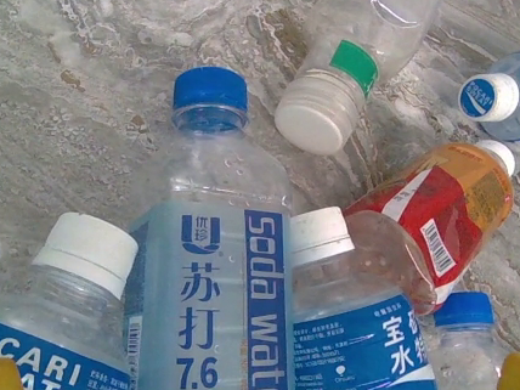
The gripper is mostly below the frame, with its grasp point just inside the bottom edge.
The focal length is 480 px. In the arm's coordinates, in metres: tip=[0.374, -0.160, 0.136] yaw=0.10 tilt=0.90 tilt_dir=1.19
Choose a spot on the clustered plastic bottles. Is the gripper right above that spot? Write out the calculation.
Clustered plastic bottles: pixel (208, 312)
Where the gripper would land: (150, 376)
Gap right in the image ≈ 0.015 m
Gap up in the image ≈ 0.019 m
Image right, in the arm's axes = (cos(yaw), sin(yaw)) = (cos(0.10), sin(0.10)) = (0.995, 0.100)
Image up, in the arm's axes = (-sin(yaw), cos(yaw)) = (-0.100, 0.995)
Move = gap right · image right + gap up · image up = 0.015 · (0.995, 0.100) + 0.019 · (-0.100, 0.995) = (0.013, 0.020) m
Target = tip + move = (0.374, -0.160) + (0.013, 0.020) = (0.387, -0.140) m
Distance to move = √(0.013² + 0.020²) = 0.024 m
Lined up (within 0.02 m)? 0.024 ≥ 0.02, so no
